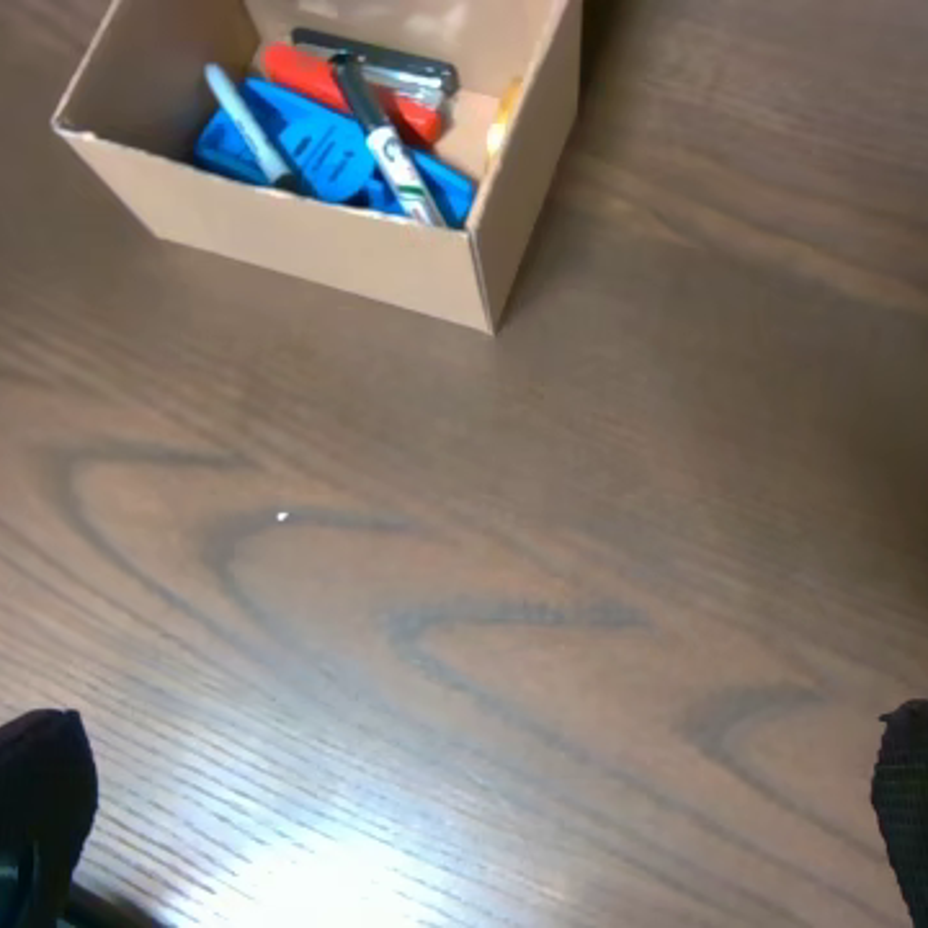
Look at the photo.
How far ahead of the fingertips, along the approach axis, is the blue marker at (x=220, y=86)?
The blue marker at (x=220, y=86) is 38.7cm ahead.

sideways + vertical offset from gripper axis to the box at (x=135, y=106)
Move the gripper 16.4cm left and 6.0cm up.

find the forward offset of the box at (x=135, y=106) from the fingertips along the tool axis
The box: 35.6cm.

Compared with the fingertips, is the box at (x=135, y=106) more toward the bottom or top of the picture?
The box at (x=135, y=106) is nearer the top of the picture than the fingertips.

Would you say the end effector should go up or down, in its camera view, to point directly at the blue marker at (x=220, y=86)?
Up, as the camera sees it.

